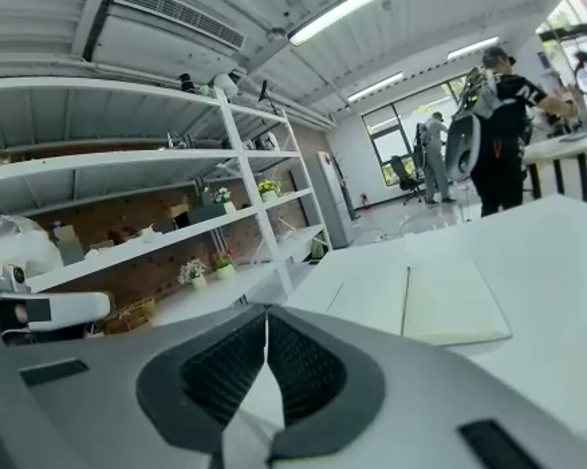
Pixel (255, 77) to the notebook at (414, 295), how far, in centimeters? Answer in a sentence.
Measured in 3D, the distance from pixel (255, 77) to the notebook at (414, 295) is 332.4 centimeters.
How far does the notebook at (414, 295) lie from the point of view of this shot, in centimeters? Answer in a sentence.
The notebook at (414, 295) appears at a camera distance of 33.5 centimeters.
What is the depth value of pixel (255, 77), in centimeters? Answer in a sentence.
Measured from the camera, pixel (255, 77) is 245.0 centimeters away.
